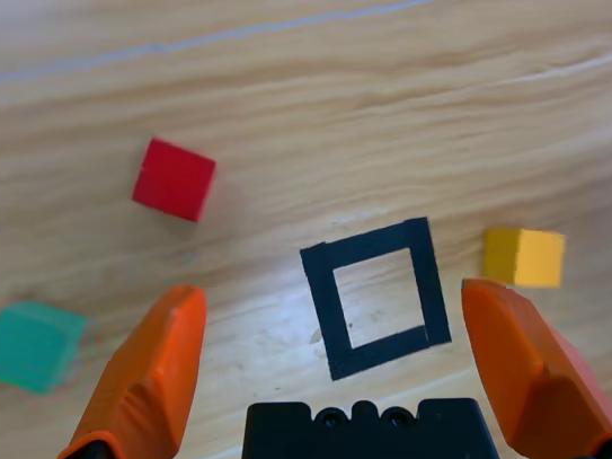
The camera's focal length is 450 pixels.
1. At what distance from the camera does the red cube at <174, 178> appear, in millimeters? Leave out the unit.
262
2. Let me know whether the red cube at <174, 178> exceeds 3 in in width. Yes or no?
No
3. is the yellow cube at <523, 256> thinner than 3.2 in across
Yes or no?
Yes
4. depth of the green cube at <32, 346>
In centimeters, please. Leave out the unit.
25.6
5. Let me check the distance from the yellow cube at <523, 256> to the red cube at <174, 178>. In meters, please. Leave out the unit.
0.245
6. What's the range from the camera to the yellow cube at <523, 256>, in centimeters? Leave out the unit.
31.7
